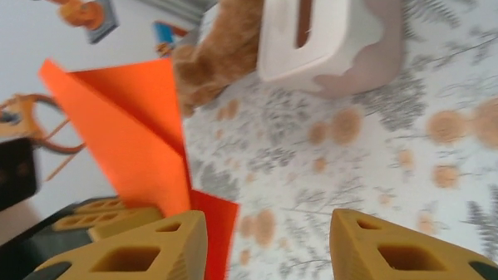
Where do I need to move, side to side and up and down, to be pointing at the tissue box located at (316, 0)?
[a] 46 millimetres to the left, then 26 millimetres up
[b] 46 millimetres to the right, then 26 millimetres down
[c] 46 millimetres to the right, then 26 millimetres up
[d] 46 millimetres to the left, then 26 millimetres down
[c] 46 millimetres to the right, then 26 millimetres up
Quick one: lateral offset from the jaws to the plane located at (125, 125)?
[a] 89 millimetres to the right
[b] 89 millimetres to the left
[b] 89 millimetres to the left
How much approach distance remains between the fingertips and the plane located at (125, 125)?
[a] 169 millimetres
[b] 109 millimetres
[c] 71 millimetres
[b] 109 millimetres
how far forward must the claw go to be level with the tissue box located at (316, 0)
[a] 251 millimetres
[b] 373 millimetres
[c] 553 millimetres
[a] 251 millimetres
